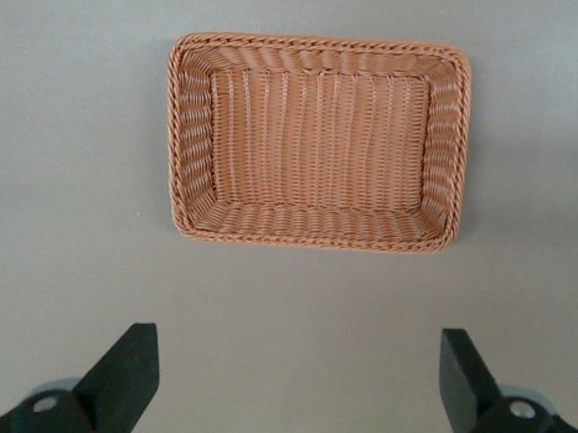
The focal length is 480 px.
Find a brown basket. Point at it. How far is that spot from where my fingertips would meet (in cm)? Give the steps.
Where the fingertips would meet: pixel (299, 354), depth ~ 16.4 cm
Brown basket: pixel (310, 142), depth ~ 61.8 cm
Ahead = object depth - fingertip depth = 61.8 - 16.4 = 45.4 cm
Right of the fingertips ~ -1.5 cm
Down from the fingertips ~ -10.2 cm
Straight-line distance = sqrt(ahead**2 + right**2 + down**2) = sqrt(45.4**2 + (-1.5)**2 + (-10.2)**2) = 46.6 cm
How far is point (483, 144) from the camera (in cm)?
61.6
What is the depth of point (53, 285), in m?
0.660
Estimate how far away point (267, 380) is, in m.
0.680
